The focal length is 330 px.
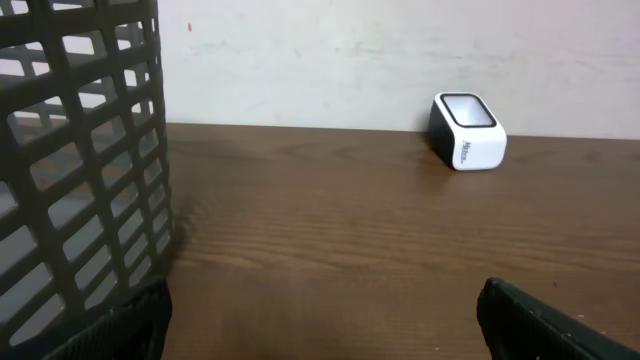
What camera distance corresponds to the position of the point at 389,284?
30.6 centimetres

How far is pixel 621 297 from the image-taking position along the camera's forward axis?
0.310 metres

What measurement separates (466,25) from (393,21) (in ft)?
0.407

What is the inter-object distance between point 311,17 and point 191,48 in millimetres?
209

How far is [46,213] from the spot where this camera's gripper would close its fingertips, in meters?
0.136

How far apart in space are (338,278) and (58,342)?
10.35 inches

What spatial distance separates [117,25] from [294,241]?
0.797 ft

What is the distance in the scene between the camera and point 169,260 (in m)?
0.315

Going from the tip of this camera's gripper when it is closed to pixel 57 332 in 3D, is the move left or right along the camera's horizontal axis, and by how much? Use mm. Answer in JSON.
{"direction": "left", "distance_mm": 52}

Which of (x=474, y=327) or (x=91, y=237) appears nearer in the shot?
(x=91, y=237)

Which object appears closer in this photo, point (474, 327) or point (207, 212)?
point (474, 327)

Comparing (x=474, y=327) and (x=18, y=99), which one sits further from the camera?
(x=474, y=327)

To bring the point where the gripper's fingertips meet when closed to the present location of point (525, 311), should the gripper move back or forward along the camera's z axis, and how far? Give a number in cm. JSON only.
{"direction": "back", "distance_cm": 2.1}

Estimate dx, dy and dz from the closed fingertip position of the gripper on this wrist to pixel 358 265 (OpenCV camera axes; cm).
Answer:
(3.6, 5.1, 22.8)

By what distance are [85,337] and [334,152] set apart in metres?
0.481

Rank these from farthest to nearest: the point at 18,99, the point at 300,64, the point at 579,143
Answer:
the point at 579,143 → the point at 300,64 → the point at 18,99

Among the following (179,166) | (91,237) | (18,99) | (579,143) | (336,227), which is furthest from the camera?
(579,143)

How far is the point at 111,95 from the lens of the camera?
0.607 ft

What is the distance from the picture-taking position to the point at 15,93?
4.94 inches

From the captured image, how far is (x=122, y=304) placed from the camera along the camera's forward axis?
7.8 centimetres

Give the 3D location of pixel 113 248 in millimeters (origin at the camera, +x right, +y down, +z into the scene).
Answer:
(-130, 42, 200)

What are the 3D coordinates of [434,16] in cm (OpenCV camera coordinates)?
(18.3, -26.9, 52.8)

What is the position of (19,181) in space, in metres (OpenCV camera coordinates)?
(-0.124, 0.000, 0.131)

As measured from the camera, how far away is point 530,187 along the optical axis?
0.474 metres

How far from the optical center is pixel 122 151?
192 mm

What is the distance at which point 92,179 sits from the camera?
17.1 centimetres
